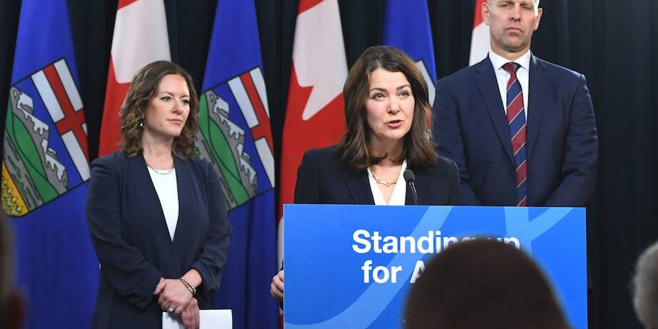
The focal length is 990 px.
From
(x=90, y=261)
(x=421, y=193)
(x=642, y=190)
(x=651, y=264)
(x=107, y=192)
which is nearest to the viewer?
(x=651, y=264)

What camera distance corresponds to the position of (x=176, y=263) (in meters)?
3.92

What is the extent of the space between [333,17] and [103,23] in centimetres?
124

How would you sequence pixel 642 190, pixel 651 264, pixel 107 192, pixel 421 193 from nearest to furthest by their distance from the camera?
pixel 651 264
pixel 421 193
pixel 107 192
pixel 642 190

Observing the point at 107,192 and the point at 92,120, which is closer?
the point at 107,192

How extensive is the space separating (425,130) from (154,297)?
1.31 m

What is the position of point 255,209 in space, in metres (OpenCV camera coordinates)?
(-0.39, 0.24, 5.23)

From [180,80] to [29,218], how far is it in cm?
119

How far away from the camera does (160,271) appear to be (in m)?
3.88

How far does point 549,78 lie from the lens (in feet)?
14.6

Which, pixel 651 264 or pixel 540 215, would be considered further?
pixel 540 215

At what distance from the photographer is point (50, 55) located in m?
5.08

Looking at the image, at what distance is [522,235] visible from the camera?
2.56 m

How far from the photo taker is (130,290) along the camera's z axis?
148 inches

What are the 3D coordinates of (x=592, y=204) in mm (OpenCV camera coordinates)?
(1567, 237, 5844)

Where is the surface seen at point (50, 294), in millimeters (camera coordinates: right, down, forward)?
(-1355, 633, 4888)

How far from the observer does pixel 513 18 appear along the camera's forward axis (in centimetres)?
445

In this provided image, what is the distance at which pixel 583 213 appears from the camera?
2611 mm

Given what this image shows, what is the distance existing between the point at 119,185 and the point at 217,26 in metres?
1.62

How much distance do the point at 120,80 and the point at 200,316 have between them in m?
1.72

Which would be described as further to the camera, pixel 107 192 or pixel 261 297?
pixel 261 297

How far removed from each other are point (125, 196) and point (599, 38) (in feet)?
10.8

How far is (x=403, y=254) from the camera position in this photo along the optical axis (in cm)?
252
